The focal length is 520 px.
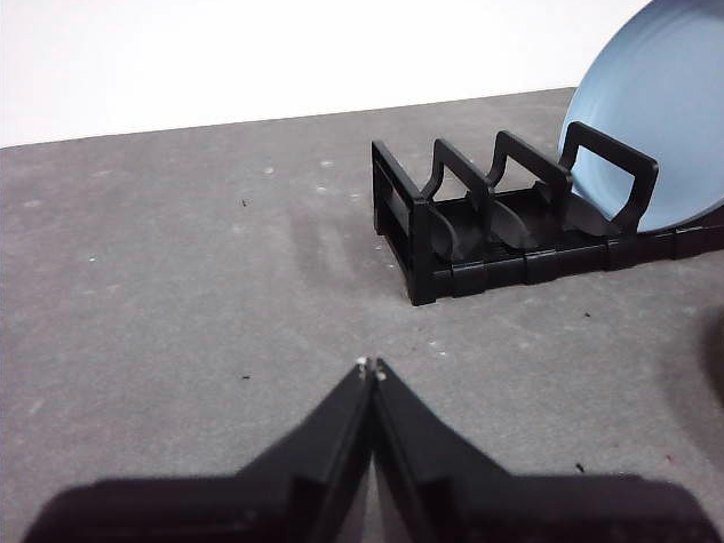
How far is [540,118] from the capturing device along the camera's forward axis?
70.7cm

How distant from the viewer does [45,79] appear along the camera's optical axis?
68.3cm

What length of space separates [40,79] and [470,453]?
0.789 metres

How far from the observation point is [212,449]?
0.261 metres

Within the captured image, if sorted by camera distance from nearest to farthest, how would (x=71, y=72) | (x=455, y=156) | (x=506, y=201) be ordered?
1. (x=455, y=156)
2. (x=506, y=201)
3. (x=71, y=72)

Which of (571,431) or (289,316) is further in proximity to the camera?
(289,316)

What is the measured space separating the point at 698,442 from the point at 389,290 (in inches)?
7.95

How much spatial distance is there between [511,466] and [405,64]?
66.4cm

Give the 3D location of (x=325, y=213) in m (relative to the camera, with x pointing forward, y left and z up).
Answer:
(0.489, 0.034, 0.055)

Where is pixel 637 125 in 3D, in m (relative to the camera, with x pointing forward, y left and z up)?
(0.428, -0.228, 0.121)

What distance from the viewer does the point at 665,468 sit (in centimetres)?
24.0

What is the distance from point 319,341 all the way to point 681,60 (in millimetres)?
358

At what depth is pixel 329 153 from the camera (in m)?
0.624

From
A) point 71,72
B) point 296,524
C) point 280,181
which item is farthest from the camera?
point 71,72

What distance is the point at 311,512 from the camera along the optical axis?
0.065m

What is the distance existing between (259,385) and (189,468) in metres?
0.059

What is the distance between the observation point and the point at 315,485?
0.068 meters

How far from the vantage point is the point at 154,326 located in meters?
0.350

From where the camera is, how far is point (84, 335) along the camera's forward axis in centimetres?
34.4

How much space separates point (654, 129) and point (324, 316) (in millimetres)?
303

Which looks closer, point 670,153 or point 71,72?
point 670,153

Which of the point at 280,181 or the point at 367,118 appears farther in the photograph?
the point at 367,118

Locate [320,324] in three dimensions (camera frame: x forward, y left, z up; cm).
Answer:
(34.4, 2.7, -3.5)
